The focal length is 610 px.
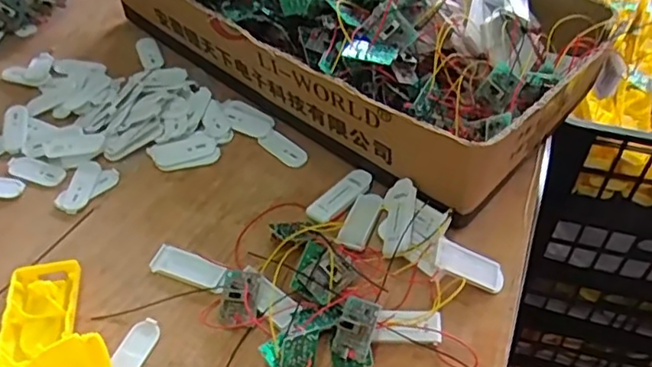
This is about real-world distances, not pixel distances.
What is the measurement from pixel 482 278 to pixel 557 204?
399mm

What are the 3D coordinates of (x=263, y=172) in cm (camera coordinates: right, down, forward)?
(-4.9, -0.9, 47.9)

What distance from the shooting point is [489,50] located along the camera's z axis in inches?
19.21

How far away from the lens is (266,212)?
0.45 m

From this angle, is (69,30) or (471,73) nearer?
(471,73)

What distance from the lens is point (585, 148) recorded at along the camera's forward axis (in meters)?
0.66

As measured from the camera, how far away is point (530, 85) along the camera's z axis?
45.9 centimetres

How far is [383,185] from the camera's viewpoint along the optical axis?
465 millimetres

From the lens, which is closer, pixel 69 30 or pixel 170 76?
pixel 170 76

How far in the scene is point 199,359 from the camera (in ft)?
1.24

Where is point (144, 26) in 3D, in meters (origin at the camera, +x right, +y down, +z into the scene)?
(-0.176, -0.153, 0.600)

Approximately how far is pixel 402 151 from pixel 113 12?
385mm

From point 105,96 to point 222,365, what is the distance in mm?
272

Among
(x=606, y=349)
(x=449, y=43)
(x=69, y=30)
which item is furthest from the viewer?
(x=606, y=349)

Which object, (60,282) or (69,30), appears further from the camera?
(69,30)

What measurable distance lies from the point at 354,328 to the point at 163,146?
23.2 cm

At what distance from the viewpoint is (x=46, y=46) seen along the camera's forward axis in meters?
0.60

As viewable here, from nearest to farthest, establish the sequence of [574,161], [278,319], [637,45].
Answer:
[278,319] < [574,161] < [637,45]

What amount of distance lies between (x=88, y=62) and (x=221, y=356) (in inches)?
13.18

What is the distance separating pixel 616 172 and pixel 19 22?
649mm

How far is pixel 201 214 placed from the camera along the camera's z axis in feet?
1.49

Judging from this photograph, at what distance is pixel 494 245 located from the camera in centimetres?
43.9

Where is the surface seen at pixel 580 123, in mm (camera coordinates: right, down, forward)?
(265, -62, 628)
